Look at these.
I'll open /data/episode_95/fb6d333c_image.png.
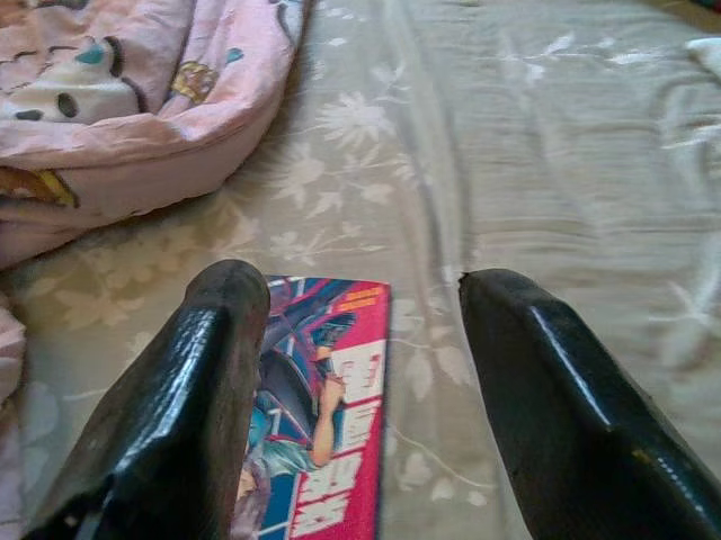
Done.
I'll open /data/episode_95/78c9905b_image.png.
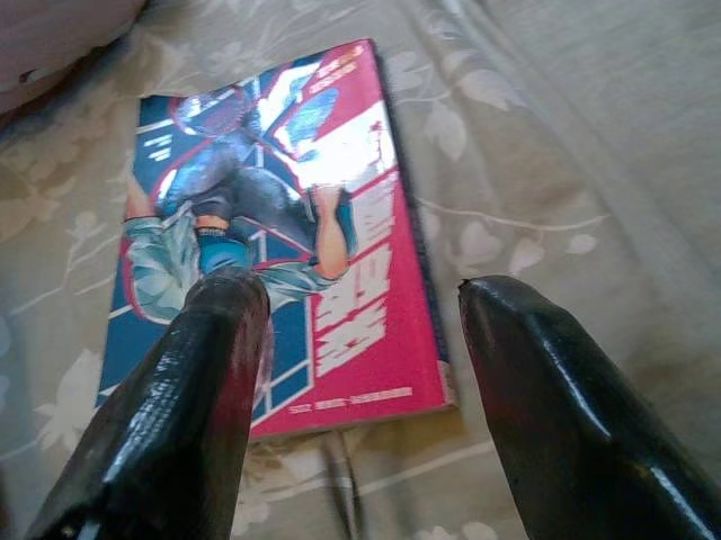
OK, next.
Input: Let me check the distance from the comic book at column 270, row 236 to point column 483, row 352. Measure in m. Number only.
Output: 0.140
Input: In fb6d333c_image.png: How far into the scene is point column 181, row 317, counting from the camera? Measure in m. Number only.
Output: 0.071
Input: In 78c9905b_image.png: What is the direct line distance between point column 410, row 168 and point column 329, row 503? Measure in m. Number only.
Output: 0.145
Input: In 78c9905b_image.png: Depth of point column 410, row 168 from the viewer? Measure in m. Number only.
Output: 0.211
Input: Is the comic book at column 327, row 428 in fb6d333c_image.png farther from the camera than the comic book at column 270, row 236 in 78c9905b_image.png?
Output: Yes.
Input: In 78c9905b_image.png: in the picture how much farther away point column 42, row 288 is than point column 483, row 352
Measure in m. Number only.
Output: 0.153
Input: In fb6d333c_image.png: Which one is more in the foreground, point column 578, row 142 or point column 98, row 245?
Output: point column 98, row 245
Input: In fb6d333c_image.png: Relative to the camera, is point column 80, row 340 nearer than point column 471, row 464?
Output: No.
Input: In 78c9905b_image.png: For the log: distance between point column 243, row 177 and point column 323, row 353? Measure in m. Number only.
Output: 0.108
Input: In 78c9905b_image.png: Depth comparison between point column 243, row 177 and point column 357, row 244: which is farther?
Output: point column 243, row 177
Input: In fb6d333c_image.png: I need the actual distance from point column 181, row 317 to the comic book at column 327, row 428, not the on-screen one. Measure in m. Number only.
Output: 0.255
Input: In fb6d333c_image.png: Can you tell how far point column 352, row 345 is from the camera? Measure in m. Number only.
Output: 0.341
